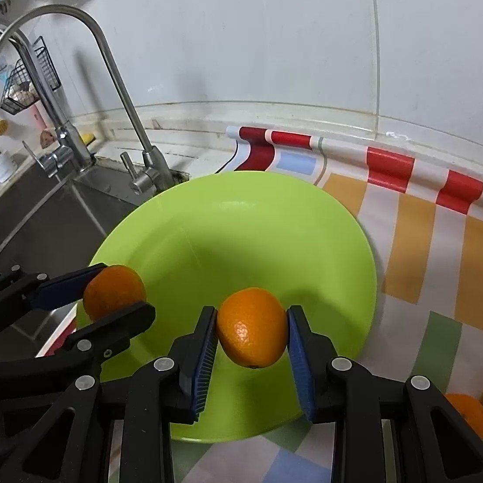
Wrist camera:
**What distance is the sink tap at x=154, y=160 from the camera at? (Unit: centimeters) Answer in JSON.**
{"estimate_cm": 28.1}

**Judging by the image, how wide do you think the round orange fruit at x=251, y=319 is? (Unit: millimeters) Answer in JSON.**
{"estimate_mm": 29}

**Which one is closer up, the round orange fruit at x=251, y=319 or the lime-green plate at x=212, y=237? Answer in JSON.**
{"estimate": "round orange fruit"}

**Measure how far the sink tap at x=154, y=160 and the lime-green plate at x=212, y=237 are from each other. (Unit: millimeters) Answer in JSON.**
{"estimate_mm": 132}

